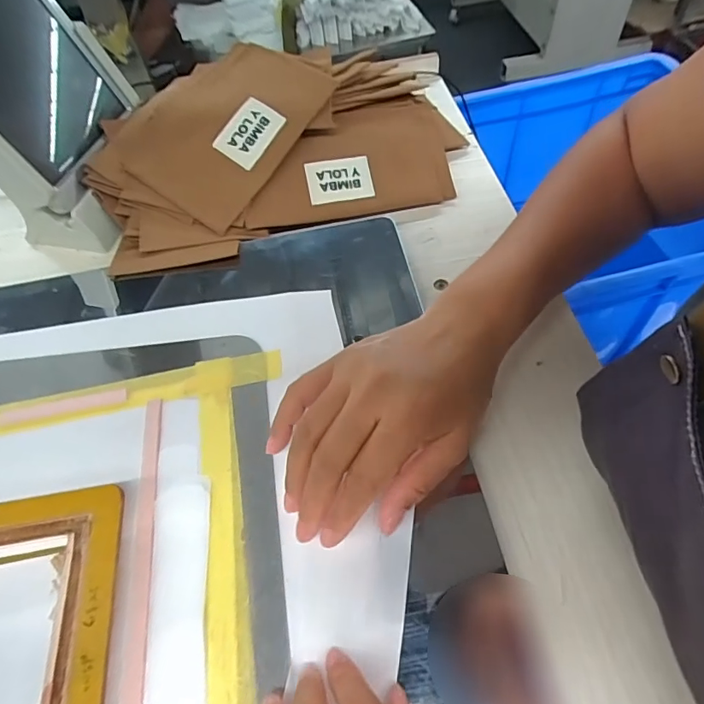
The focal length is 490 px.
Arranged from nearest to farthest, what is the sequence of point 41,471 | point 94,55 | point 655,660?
point 655,660 < point 41,471 < point 94,55

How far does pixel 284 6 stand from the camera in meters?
1.334

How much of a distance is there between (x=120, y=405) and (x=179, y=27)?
64.65 inches

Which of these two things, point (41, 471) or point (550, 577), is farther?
point (41, 471)

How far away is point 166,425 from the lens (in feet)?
1.067

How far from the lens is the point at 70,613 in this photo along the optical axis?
251mm

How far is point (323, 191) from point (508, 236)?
7.50 inches

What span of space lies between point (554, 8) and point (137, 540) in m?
2.289

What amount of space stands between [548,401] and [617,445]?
0.102 metres

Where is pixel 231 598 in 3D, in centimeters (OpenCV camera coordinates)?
(-6.5, 13.3, 26.4)

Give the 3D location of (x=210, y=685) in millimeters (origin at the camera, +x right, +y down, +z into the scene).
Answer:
(-70, 166, 243)

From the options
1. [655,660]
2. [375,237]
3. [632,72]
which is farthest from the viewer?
[632,72]

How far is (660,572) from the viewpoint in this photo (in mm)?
203

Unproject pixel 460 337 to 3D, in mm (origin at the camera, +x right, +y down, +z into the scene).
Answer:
(62, -9, 276)

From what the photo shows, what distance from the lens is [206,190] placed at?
0.430m

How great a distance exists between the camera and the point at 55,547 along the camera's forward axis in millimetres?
286

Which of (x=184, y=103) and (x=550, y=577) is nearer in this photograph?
(x=550, y=577)

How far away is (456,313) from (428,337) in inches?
0.98

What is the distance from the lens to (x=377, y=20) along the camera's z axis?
1384 mm

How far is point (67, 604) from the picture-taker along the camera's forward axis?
0.253 meters

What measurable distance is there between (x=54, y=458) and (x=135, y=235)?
20.5cm

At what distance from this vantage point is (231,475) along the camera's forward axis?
0.301 meters

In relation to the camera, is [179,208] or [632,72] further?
[632,72]
